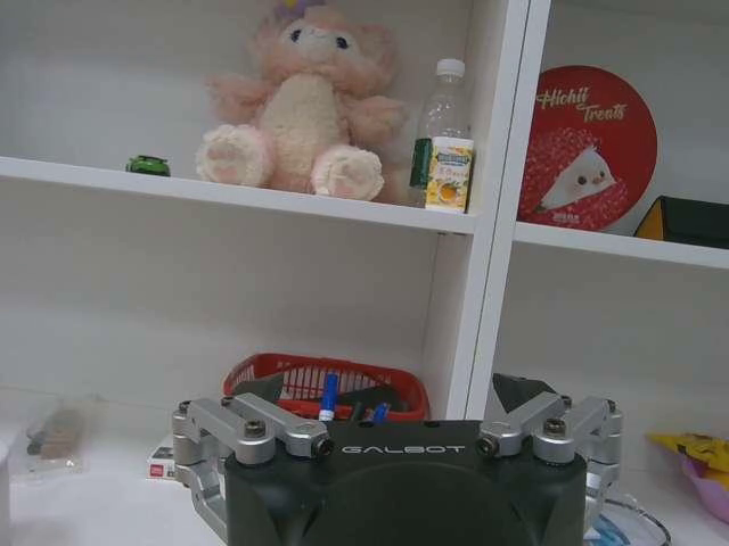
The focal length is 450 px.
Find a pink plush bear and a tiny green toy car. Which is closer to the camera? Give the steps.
Pink plush bear: pixel (304, 122), depth ≈ 52.9 cm
Tiny green toy car: pixel (142, 164), depth ≈ 47.6 cm
Comparison: 47.6 < 52.9
Closer: tiny green toy car
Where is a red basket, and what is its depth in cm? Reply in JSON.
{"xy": [304, 372], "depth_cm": 69.1}
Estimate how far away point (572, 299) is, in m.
0.68
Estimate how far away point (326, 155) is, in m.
0.48
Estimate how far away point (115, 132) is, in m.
0.66
